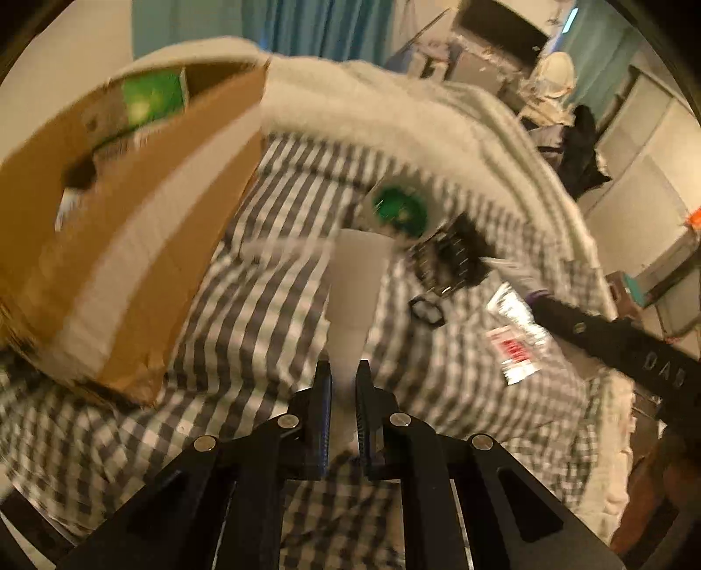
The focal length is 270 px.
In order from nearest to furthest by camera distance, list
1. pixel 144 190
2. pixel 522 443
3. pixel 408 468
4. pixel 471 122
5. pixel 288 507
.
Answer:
pixel 408 468 → pixel 144 190 → pixel 288 507 → pixel 522 443 → pixel 471 122

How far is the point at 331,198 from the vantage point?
279 millimetres

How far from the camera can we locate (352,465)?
0.174 meters

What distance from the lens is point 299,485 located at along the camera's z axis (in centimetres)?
15.4

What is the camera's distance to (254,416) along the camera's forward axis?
16.4 centimetres

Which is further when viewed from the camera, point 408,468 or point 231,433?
point 231,433

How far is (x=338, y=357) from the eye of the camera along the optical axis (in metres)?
0.104

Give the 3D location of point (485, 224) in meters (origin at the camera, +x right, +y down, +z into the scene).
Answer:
(0.196, -0.102, 0.317)

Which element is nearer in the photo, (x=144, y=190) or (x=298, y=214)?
(x=144, y=190)

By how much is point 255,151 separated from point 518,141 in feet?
1.852

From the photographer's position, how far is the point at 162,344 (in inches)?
5.31

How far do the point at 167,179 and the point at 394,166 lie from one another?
278 mm

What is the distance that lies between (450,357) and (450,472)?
15.4 cm

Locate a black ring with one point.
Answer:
(426, 310)

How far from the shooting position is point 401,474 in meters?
0.062

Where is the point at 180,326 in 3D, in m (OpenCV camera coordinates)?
(-0.113, 0.019, 0.167)

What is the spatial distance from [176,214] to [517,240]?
15.81 inches

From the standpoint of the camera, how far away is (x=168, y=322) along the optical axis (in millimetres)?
139

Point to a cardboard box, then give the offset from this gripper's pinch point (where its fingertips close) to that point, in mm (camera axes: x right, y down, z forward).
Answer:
(114, 246), offset (-90, -56, -52)

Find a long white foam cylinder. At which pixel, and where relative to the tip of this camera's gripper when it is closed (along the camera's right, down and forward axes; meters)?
(355, 290), offset (0.006, -0.039, -0.031)
